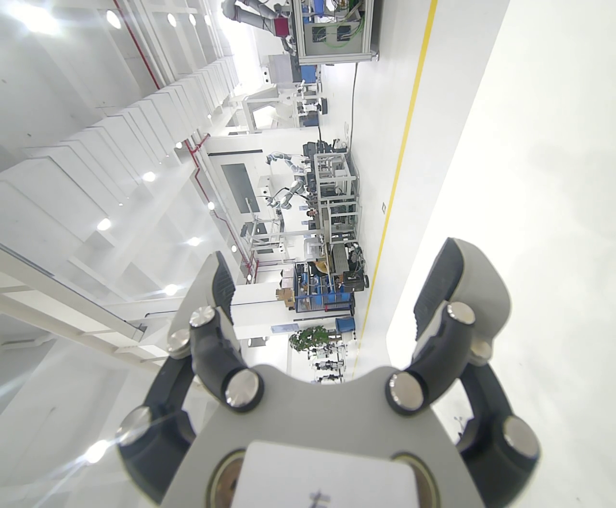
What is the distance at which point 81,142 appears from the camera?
360.0 centimetres

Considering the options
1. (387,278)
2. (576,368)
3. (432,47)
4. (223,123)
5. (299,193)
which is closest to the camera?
(576,368)

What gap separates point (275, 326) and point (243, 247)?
4715mm

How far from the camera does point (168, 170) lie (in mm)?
6748

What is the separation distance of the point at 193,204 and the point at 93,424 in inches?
263.39

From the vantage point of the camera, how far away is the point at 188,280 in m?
7.67

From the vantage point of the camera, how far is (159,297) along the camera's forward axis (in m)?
6.95

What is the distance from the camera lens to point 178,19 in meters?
6.55

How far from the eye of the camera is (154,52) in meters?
5.72

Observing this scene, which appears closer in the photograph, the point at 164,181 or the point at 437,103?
the point at 437,103

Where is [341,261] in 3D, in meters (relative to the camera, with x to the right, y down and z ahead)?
(0.324, 0.533, 4.723)

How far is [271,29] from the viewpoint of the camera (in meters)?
2.52

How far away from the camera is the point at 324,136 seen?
9.05 metres

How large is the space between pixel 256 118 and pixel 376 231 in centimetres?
844.0

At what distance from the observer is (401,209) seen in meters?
2.27

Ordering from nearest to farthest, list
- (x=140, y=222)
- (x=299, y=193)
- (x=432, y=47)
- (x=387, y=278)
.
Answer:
(x=432, y=47)
(x=387, y=278)
(x=299, y=193)
(x=140, y=222)

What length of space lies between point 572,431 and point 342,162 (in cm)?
467.6

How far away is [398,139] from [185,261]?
321.17 inches

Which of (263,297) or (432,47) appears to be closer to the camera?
(432,47)

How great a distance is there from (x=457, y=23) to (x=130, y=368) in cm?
1001.0

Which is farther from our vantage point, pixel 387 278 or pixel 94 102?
pixel 94 102

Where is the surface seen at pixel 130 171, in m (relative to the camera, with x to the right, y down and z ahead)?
(-4.025, -1.348, 4.403)

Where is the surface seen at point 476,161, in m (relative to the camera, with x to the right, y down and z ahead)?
(0.203, -0.103, 0.290)
